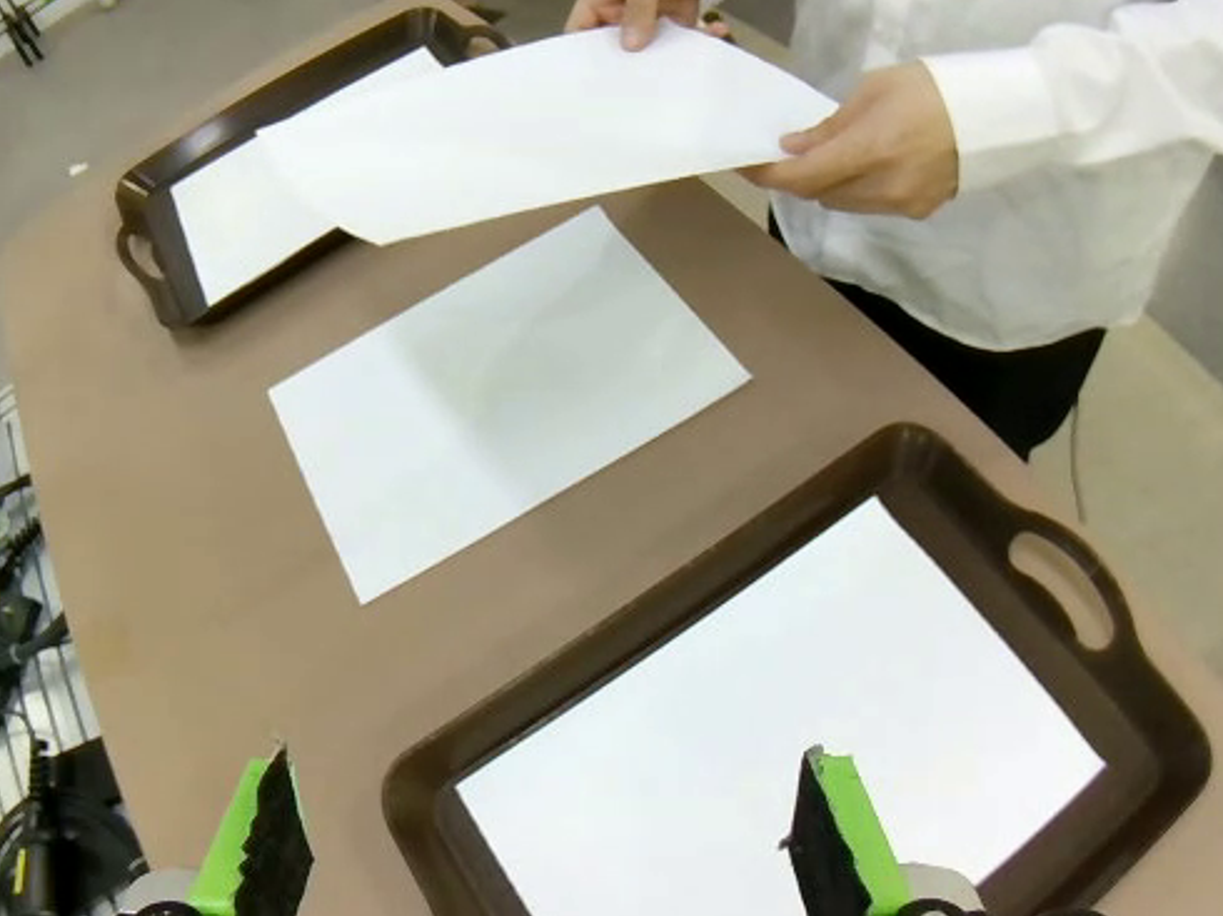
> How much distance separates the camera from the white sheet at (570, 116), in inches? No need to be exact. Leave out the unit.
19
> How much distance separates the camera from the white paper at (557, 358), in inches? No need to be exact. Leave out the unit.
25
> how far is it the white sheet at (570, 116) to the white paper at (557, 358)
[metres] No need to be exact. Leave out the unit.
0.19
